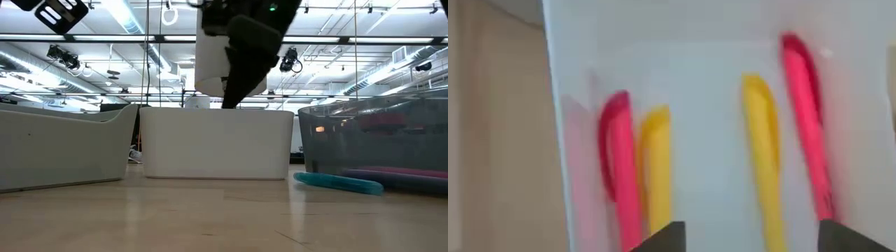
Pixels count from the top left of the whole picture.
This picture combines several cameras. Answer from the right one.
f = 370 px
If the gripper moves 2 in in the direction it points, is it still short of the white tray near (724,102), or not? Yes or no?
Yes.
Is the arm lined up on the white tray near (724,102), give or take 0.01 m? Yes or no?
No.
